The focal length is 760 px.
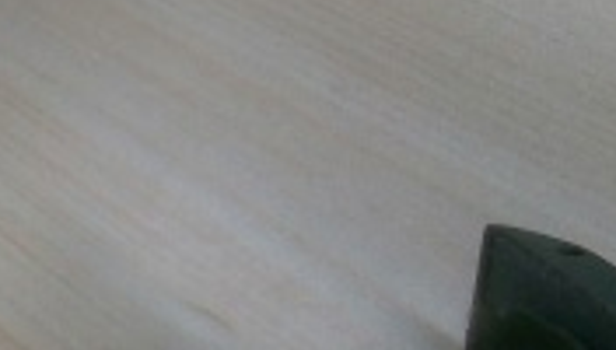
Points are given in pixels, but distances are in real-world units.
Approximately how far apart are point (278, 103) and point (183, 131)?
18 millimetres

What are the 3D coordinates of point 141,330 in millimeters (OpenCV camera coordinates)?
(-28, 26, 124)

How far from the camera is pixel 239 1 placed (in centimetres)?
15.7

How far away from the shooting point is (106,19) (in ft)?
0.505

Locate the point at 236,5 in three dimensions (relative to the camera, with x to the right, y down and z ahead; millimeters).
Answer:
(-15, -34, 156)

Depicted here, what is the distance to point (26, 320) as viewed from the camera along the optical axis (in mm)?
124

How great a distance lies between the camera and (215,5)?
156mm

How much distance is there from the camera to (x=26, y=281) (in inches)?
4.99

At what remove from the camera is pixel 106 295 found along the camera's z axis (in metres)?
0.126

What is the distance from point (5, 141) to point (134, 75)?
2.9cm

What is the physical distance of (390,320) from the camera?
0.127 m

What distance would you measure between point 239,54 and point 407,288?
0.182 feet

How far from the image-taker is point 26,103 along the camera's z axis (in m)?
0.144

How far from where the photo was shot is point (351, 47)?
15.2cm

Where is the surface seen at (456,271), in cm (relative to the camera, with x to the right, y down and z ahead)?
(2.3, 1.6, 13.1)

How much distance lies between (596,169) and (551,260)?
5.9 centimetres

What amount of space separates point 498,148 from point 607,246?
0.076 ft
